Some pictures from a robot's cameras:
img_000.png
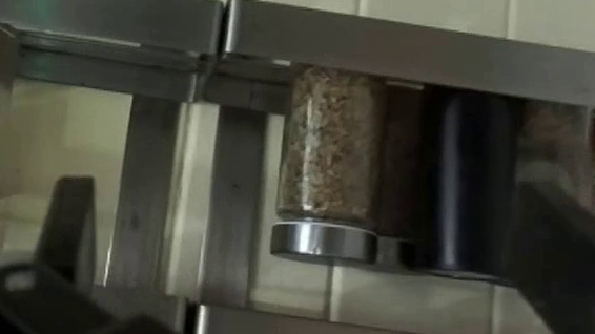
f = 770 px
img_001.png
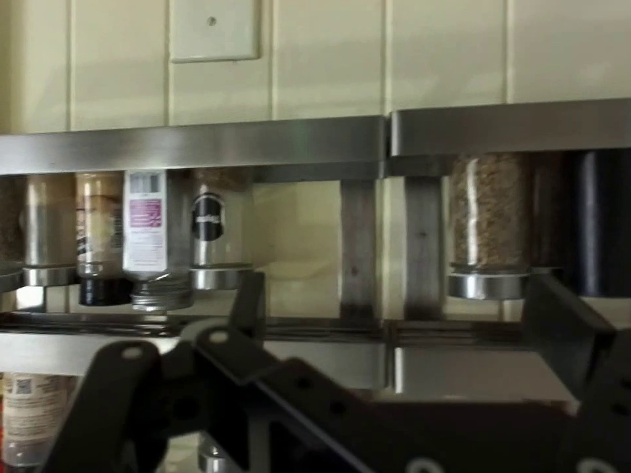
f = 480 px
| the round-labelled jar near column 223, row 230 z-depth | 31.3 cm. |
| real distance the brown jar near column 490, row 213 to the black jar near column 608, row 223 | 5.8 cm. |
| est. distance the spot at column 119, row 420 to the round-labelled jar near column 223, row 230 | 23.1 cm. |
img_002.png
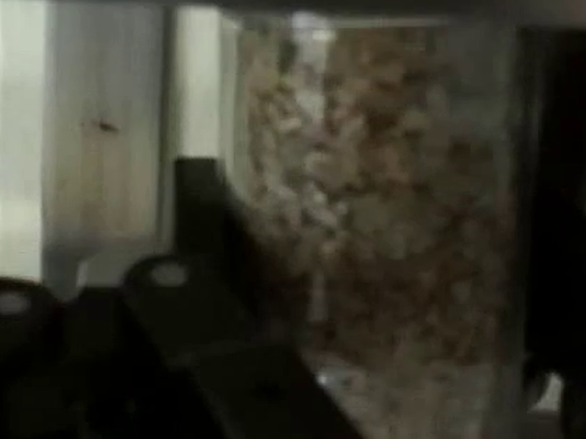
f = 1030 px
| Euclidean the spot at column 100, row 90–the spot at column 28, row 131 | 1.8 cm. |
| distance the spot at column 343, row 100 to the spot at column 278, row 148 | 1.1 cm. |
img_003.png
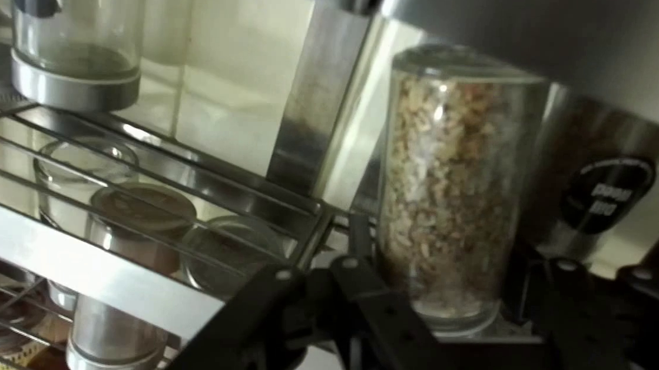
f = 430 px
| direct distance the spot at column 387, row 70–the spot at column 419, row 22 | 9.0 cm. |
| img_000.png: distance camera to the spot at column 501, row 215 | 34.2 cm. |
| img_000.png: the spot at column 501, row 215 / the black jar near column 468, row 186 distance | 1.8 cm. |
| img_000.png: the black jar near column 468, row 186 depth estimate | 34.1 cm. |
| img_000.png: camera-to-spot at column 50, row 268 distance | 11.9 cm. |
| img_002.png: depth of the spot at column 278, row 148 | 13.3 cm. |
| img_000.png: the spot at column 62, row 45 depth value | 33.8 cm. |
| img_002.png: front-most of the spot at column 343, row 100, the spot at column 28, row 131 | The spot at column 343, row 100. |
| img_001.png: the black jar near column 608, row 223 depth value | 25.3 cm. |
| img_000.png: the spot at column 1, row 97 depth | 33.8 cm. |
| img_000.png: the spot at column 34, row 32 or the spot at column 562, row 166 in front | The spot at column 34, row 32. |
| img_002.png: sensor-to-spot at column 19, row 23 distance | 19.9 cm. |
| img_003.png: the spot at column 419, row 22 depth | 9.4 cm. |
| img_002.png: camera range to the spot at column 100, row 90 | 20.3 cm. |
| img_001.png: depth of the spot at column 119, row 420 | 8.6 cm. |
